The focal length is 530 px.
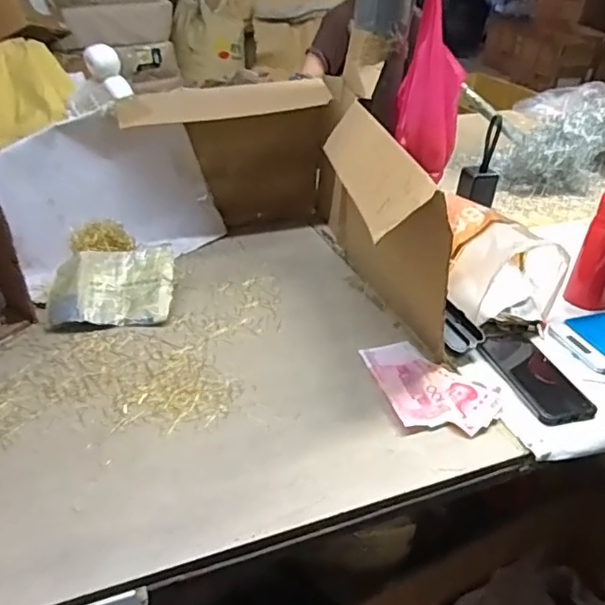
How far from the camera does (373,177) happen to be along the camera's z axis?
70.0cm

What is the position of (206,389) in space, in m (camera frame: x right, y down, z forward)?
(-0.124, 0.114, 0.678)

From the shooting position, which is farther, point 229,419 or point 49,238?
point 49,238

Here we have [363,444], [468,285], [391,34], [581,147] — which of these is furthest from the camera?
[581,147]

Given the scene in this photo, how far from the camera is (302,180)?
3.555 ft

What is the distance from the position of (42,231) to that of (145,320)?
0.26 meters

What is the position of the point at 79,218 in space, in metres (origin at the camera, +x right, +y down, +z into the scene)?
(-0.390, -0.142, 0.935)

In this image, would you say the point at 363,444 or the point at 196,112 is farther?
the point at 196,112

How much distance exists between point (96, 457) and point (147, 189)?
0.56 meters

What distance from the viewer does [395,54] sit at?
90.2 centimetres

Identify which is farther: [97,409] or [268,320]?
[268,320]

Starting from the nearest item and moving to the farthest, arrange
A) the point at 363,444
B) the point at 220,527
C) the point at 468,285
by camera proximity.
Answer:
1. the point at 220,527
2. the point at 363,444
3. the point at 468,285

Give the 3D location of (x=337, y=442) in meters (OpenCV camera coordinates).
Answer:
(0.040, 0.165, 0.613)

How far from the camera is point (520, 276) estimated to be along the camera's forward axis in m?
0.85

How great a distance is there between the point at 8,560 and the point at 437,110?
0.87 metres

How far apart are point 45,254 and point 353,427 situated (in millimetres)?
597

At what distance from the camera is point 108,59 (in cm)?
109.3

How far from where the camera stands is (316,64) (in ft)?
5.84

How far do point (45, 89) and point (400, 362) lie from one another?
134.6cm

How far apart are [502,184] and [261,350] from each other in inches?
31.43

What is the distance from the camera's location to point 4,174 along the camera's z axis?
81.9cm

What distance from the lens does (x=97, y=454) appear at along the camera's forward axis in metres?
0.59

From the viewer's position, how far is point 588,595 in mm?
1018
